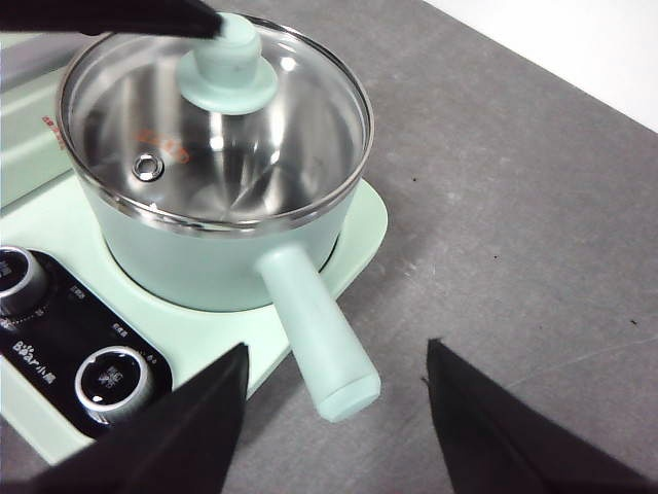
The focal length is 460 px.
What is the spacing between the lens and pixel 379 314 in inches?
14.08

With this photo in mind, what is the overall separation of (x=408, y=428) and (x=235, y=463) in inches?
4.50

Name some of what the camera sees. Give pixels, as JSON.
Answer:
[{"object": "lid", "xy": [217, 124]}]

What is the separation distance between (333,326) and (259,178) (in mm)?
89

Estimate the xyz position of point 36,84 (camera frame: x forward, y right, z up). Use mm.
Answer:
(285, -185, 99)

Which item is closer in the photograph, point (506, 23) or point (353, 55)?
point (353, 55)

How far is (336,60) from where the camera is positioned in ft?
0.889

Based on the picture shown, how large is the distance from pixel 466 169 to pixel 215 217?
30.8 cm

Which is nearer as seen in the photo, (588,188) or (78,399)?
(78,399)

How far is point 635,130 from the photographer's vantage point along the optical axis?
1.853ft

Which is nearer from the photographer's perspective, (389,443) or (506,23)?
(389,443)

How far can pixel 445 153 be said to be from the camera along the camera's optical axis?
476mm

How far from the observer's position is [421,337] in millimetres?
354

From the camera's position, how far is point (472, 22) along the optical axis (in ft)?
2.047

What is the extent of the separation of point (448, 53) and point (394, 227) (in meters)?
0.296

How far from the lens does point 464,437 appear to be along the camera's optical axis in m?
0.094

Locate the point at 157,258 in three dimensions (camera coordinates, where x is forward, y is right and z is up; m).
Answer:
(0.232, -0.090, -0.007)

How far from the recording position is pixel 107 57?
9.97 inches
